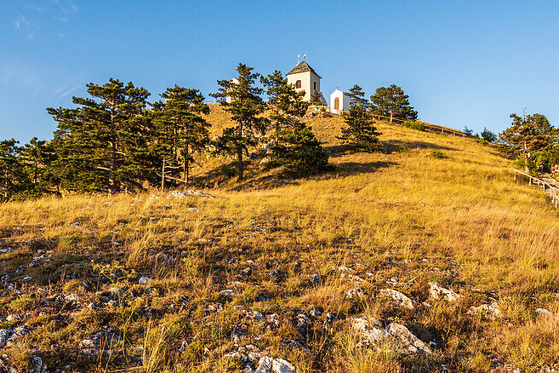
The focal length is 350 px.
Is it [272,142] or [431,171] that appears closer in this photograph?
[431,171]

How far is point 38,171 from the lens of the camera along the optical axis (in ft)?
118

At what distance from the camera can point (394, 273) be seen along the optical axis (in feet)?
23.7

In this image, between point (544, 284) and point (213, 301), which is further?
point (544, 284)

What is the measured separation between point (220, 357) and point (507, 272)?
6756 mm

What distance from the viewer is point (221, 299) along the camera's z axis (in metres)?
5.67

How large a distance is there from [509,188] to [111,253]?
31.4m

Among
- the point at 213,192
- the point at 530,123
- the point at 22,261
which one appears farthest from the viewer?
the point at 530,123

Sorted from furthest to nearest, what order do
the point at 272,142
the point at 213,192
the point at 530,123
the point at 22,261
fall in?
1. the point at 530,123
2. the point at 272,142
3. the point at 213,192
4. the point at 22,261

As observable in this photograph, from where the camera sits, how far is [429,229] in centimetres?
1150

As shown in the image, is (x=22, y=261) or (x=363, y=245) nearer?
(x=22, y=261)

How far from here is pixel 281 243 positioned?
8.76m

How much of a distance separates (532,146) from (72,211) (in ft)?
190

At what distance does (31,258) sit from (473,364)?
786 centimetres

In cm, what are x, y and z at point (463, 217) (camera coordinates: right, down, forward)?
(711, 125, 1340)

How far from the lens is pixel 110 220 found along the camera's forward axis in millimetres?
9694

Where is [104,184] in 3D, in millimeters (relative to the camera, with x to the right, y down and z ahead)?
(-14869, -31, 30261)

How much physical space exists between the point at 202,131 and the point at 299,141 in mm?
9151

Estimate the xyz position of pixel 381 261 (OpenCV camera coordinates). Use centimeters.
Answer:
(237, 175, 796)

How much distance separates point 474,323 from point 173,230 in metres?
7.19

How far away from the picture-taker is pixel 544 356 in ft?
14.9

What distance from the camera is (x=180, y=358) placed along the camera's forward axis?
13.7ft

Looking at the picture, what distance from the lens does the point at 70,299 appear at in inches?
208
